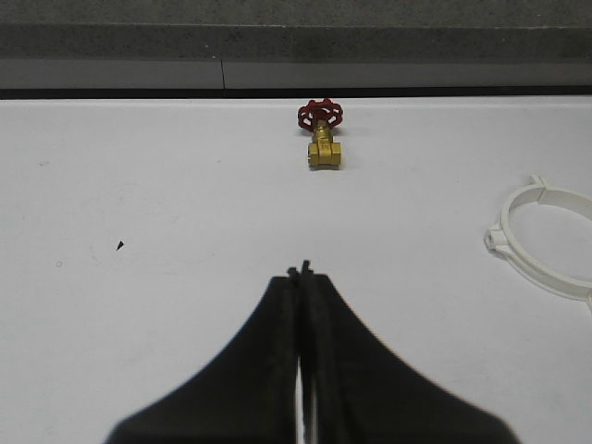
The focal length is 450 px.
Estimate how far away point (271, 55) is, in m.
0.54
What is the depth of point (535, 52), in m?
0.55
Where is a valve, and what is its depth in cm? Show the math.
Position in the image: (319, 116)
Edges: (320, 101), (320, 165)
Apparent span = 165 − 101 = 64 px
Actual span ≈ 7.2 cm
Distance = focal length × actual span / apparent span = 450 × 7.2 / 64 = 50.6 cm
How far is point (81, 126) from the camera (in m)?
0.53
